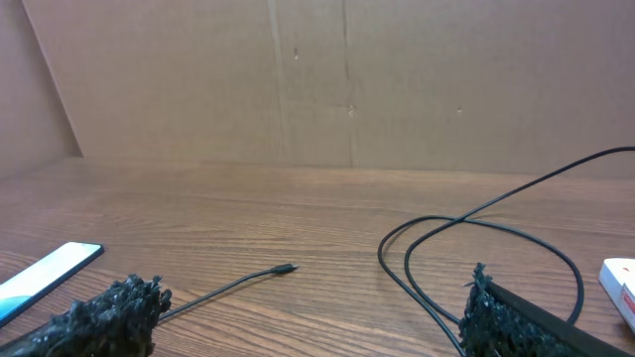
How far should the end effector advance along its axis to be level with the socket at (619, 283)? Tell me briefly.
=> About 15.6 centimetres along the axis.
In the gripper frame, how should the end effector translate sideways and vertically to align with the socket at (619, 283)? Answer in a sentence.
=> The gripper should go 27.8 centimetres right and 13.9 centimetres down.
